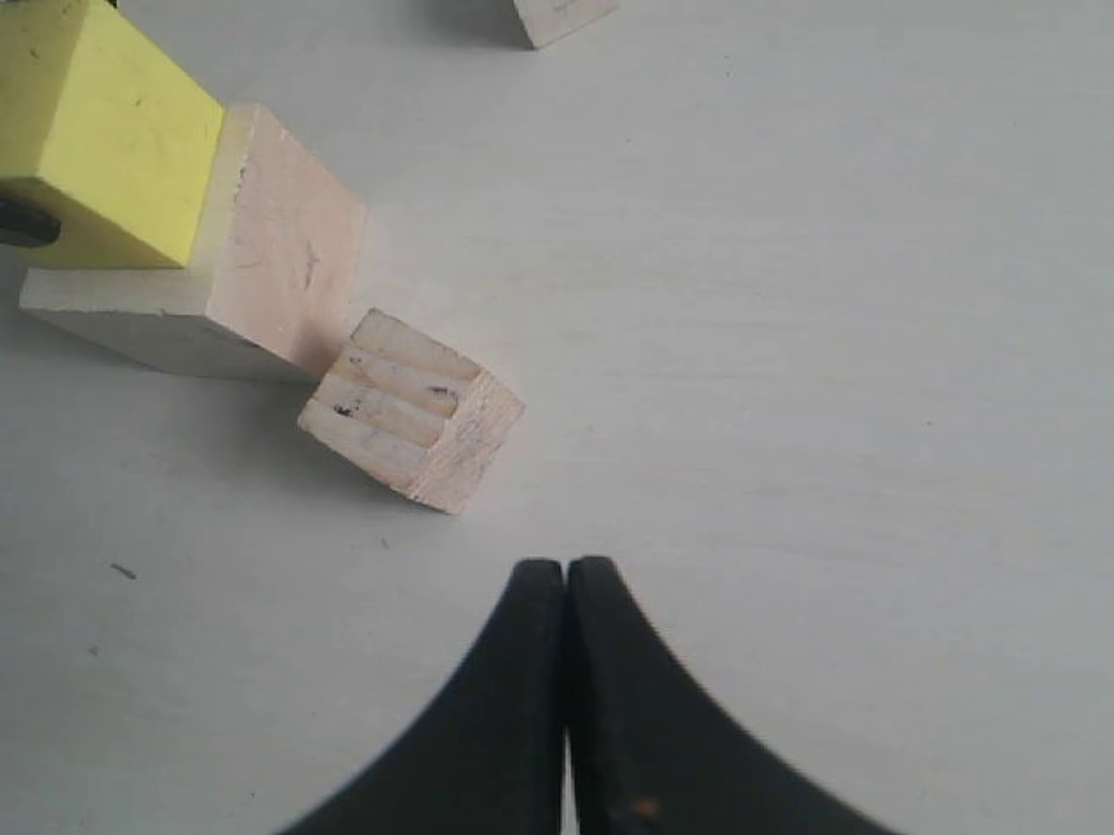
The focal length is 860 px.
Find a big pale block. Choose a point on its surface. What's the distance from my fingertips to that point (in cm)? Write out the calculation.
Where the fingertips would meet: at (565, 625), depth ≈ 12.0 cm
Big pale block: at (253, 312), depth ≈ 30.2 cm
Ahead = object depth − fingertip depth = 30.2 − 12.0 = 18.2 cm
Right of the fingertips ≈ -10.7 cm
Down from the fingertips ≈ -5.9 cm
Total distance = √(ahead² + right² + down²) = √(18.2² + (-10.7)² + (-5.9)²) = 21.9 cm
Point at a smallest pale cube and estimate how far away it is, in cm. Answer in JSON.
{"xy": [420, 416], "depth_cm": 28.3}
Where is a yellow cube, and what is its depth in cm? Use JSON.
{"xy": [110, 134], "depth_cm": 25.3}
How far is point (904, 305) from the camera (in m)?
0.30
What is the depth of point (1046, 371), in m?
0.28
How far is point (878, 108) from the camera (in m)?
0.32
